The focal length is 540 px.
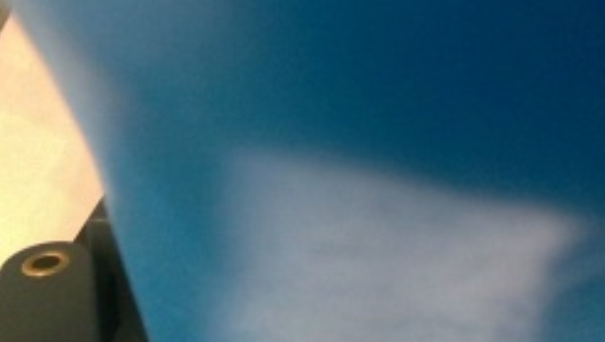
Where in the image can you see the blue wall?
(431, 126)

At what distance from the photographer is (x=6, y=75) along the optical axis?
1372mm

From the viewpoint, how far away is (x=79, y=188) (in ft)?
3.789

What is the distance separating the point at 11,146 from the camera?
1.224 metres

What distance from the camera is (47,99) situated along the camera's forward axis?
131.8 centimetres

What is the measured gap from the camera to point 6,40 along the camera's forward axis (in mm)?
1453
